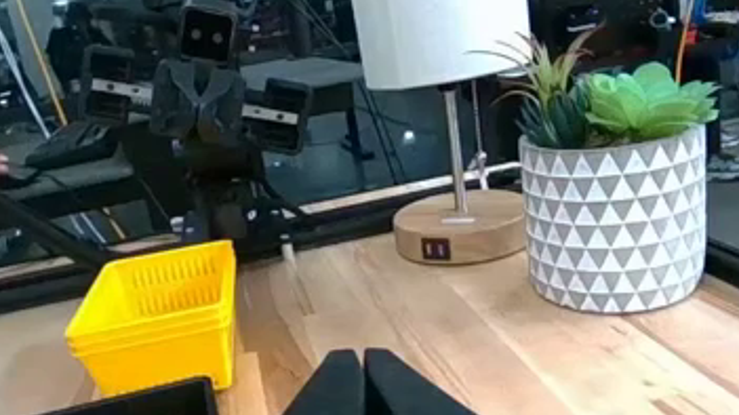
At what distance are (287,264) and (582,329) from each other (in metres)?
0.332

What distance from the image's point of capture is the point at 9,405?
0.508 m

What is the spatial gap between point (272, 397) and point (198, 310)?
8.4 cm

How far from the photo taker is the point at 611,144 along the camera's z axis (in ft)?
1.680

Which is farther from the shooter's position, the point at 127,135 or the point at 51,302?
the point at 127,135

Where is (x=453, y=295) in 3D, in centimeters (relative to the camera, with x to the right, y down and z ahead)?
(7.1, 7.8, 60.1)

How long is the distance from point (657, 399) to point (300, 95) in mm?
360

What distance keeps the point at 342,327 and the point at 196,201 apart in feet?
0.857

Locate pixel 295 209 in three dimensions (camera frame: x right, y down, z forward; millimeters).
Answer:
(-88, 3, 799)

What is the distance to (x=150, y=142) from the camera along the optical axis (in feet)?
3.594

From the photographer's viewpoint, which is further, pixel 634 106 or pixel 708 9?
pixel 708 9

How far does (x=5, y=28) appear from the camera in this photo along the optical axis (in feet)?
11.413

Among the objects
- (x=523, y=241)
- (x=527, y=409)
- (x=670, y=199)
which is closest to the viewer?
(x=527, y=409)

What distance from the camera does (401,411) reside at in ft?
0.262

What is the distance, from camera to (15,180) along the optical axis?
105.6cm

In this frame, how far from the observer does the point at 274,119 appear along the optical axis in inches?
23.53

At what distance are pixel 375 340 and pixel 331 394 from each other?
0.464m

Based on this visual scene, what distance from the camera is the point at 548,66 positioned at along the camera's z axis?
22.30 inches

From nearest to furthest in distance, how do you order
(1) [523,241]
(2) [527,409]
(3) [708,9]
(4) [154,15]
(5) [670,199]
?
(2) [527,409] < (5) [670,199] < (4) [154,15] < (1) [523,241] < (3) [708,9]

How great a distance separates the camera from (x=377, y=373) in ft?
0.304

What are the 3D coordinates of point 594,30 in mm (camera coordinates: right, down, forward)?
(730, -577, 2386)

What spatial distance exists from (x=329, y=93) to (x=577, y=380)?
31.9 cm

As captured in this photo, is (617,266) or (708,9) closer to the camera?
(617,266)
